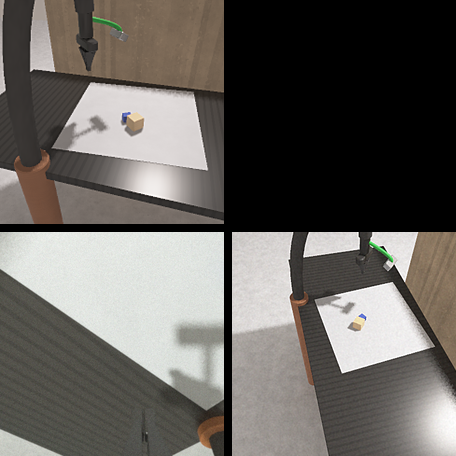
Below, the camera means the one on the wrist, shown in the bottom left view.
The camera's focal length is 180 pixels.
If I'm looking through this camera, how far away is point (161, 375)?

About 29.9 cm from the camera.

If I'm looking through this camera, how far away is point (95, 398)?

About 34.9 cm from the camera.

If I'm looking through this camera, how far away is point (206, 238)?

About 18.8 cm from the camera.

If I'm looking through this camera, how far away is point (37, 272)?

About 24.1 cm from the camera.

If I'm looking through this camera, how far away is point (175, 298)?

About 22.8 cm from the camera.

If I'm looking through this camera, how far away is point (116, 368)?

About 30.5 cm from the camera.

